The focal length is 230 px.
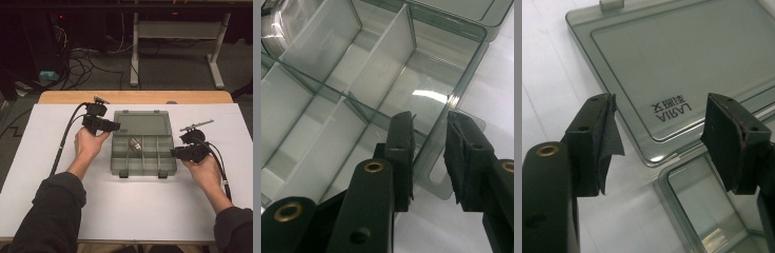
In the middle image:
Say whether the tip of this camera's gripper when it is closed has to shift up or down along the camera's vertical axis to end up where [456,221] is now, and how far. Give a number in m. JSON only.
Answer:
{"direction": "down", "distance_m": 0.047}

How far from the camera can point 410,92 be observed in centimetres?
15.5

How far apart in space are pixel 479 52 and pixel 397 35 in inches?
2.08

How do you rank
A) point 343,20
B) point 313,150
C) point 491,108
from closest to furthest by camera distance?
point 313,150 → point 491,108 → point 343,20

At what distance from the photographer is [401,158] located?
0.074 metres

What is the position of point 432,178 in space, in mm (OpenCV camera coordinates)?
(27, 31, 135)

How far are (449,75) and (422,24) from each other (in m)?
0.046

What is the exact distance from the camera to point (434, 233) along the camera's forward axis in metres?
0.126

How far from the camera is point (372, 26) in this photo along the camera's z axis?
6.99 inches

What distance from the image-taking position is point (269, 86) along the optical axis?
13.7cm

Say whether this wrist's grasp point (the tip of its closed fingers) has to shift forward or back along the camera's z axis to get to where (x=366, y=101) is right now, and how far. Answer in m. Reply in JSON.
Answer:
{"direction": "forward", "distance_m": 0.029}

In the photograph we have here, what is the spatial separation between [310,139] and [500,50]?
0.144m

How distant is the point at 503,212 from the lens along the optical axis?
0.058 m

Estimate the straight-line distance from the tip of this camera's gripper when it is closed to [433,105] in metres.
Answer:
0.044

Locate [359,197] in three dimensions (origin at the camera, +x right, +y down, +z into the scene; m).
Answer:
(-0.007, 0.018, 0.059)

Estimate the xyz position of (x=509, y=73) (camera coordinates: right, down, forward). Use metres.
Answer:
(0.080, -0.035, 0.143)

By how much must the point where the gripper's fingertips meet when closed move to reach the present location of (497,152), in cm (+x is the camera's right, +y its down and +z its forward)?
(4.5, 0.9, 2.0)

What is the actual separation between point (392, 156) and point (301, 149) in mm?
106

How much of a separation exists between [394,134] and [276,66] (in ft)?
0.294

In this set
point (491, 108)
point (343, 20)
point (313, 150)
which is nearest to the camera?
point (313, 150)

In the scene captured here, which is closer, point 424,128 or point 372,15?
point 424,128

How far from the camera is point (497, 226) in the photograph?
61 millimetres

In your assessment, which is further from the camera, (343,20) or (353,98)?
(343,20)

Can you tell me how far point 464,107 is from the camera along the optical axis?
0.144 m

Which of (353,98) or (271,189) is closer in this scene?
(353,98)

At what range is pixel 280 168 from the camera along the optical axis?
0.161 meters

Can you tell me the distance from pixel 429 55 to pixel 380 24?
4.7 centimetres
